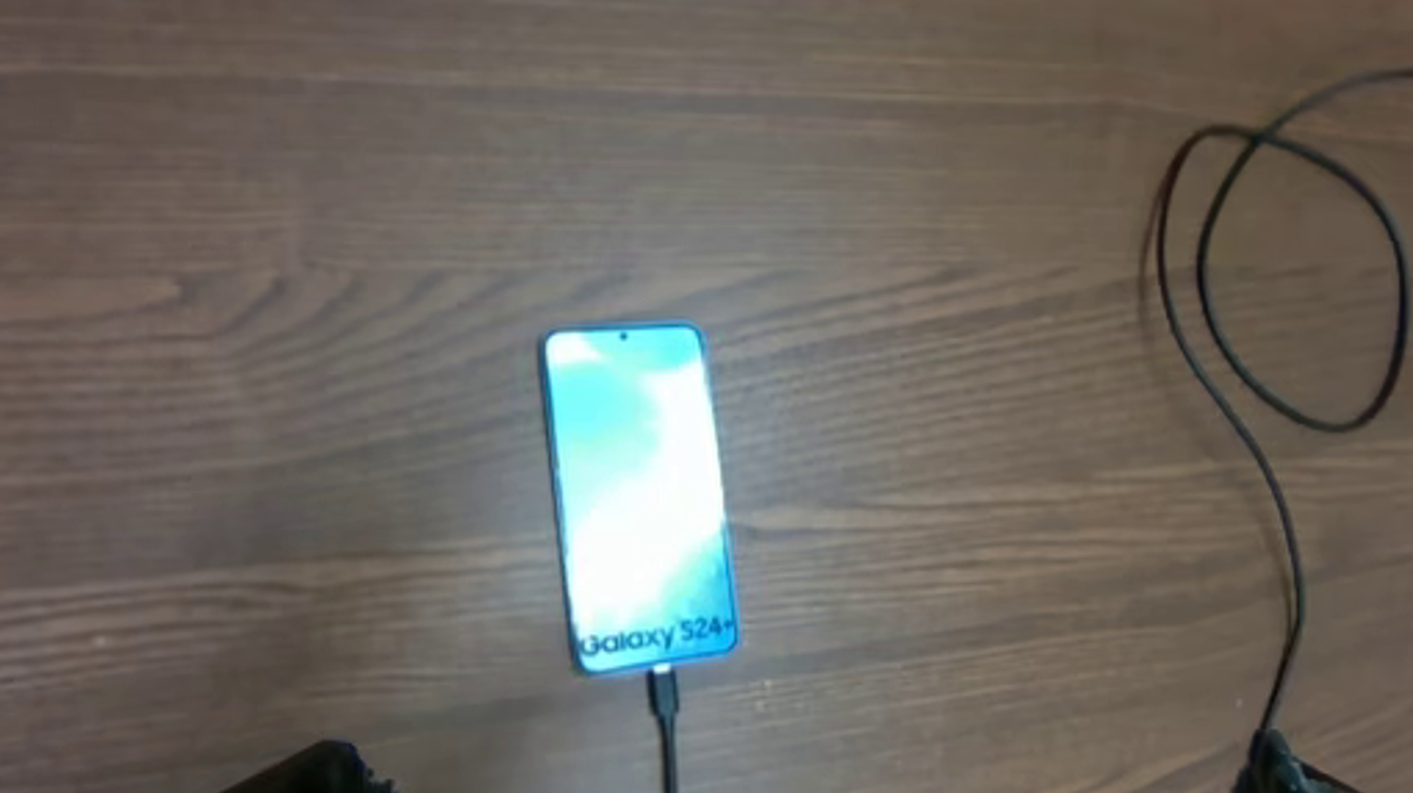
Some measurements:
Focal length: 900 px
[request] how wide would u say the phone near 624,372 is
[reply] about 7.5 cm
